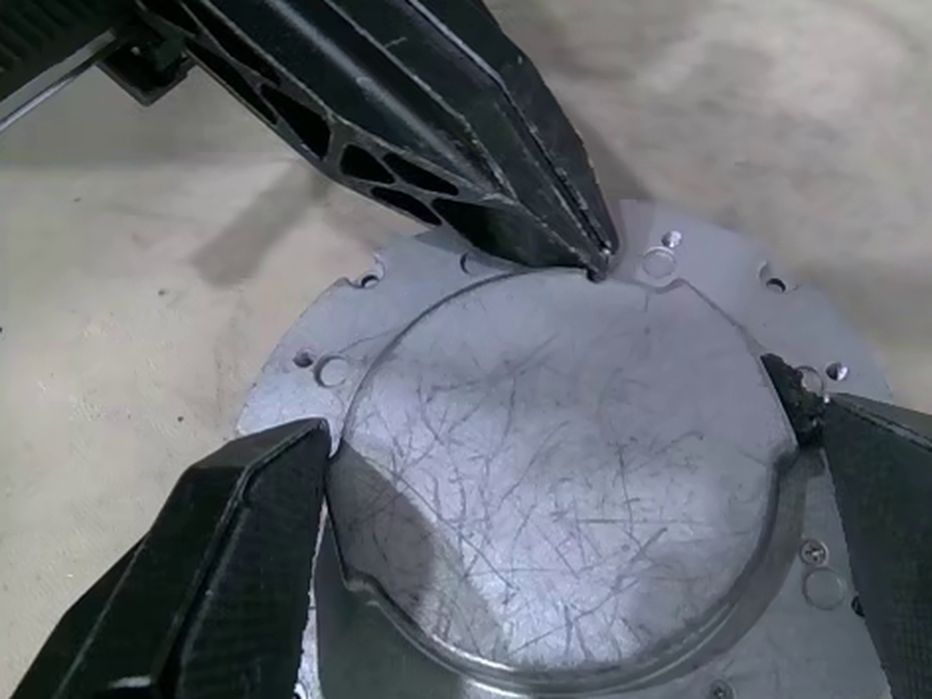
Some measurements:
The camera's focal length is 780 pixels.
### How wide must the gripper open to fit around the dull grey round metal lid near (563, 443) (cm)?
5.5 centimeters

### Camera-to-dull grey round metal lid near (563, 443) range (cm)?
9.9 centimeters

